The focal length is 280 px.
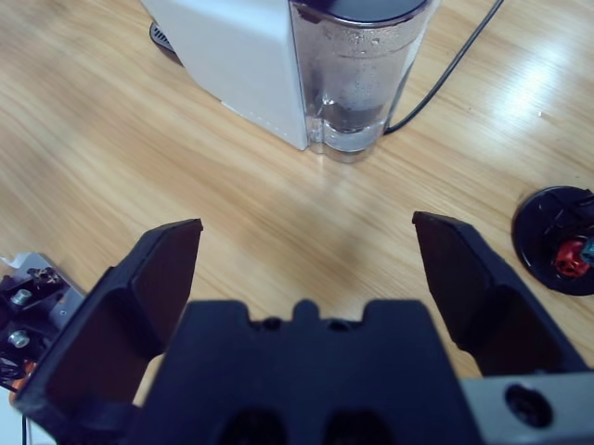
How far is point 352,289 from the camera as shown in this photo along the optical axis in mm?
281

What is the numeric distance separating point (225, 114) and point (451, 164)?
27.0 cm

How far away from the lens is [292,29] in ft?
0.578

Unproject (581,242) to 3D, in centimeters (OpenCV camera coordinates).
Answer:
(23.7, 0.6, 23.0)

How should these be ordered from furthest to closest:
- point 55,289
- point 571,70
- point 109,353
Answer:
point 571,70 > point 55,289 > point 109,353

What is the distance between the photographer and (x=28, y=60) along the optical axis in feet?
1.282

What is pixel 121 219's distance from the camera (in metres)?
0.319

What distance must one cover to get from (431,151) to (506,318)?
276mm

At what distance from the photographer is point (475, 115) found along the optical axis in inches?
12.30

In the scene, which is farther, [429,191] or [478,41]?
[478,41]

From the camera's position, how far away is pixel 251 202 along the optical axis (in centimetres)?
31.1

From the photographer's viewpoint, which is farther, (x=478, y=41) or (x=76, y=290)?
(x=478, y=41)

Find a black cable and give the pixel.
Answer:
(454, 64)

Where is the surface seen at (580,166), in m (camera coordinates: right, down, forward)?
(0.299, -0.075, 0.290)

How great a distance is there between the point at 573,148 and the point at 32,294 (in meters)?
0.595

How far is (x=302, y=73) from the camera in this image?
21.0cm

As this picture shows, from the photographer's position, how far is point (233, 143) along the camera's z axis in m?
0.330

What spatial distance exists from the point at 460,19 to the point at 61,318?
58.8cm
